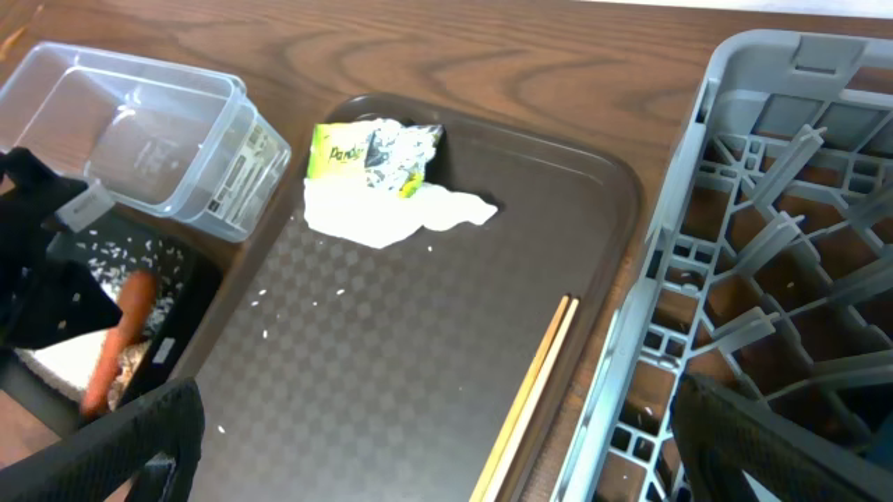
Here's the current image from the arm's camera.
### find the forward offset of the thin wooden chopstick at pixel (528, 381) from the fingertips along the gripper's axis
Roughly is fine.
18 cm.

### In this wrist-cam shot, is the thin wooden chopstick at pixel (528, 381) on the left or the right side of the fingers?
Right.

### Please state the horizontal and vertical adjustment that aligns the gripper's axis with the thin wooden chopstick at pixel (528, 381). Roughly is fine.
6 cm to the right, 15 cm down.

